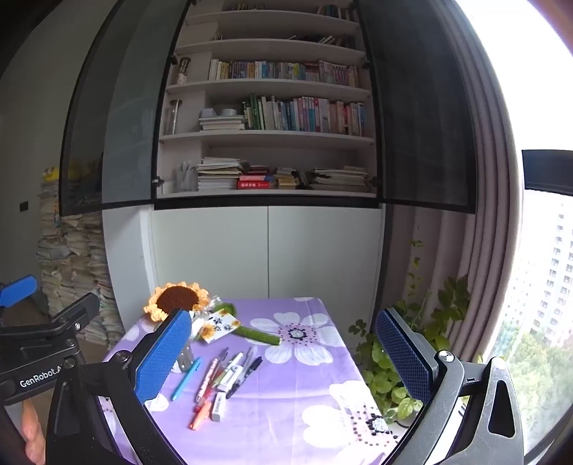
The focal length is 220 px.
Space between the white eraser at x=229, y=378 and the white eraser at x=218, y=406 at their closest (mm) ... 11
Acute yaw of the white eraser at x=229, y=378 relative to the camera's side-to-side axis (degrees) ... 72
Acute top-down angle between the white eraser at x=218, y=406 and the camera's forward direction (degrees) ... 2
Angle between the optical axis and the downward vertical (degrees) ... 81
